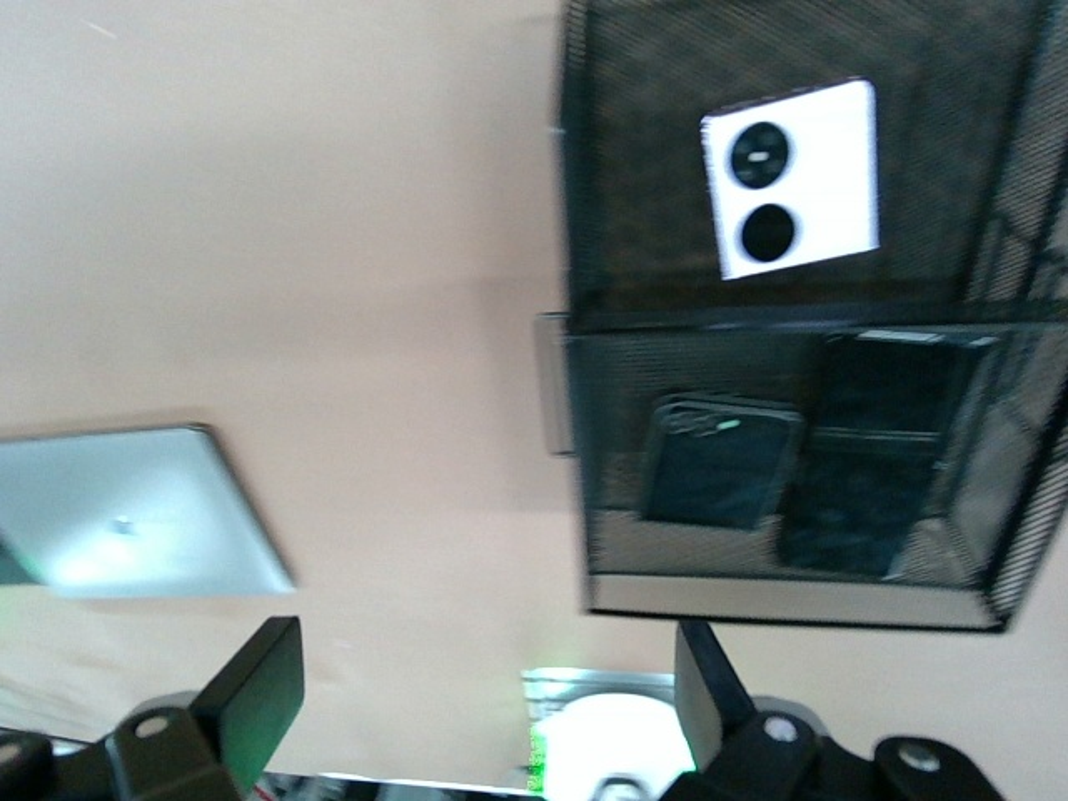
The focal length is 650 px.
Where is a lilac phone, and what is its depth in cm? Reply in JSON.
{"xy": [791, 177], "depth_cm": 31.3}
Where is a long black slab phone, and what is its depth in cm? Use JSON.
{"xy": [870, 466], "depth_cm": 33.6}
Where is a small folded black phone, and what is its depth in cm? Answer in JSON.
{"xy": [720, 463], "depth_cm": 34.8}
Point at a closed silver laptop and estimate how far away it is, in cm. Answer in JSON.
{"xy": [144, 511], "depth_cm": 63.3}
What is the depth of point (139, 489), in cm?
61.7
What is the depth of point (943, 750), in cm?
9.9
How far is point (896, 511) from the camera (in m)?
0.349
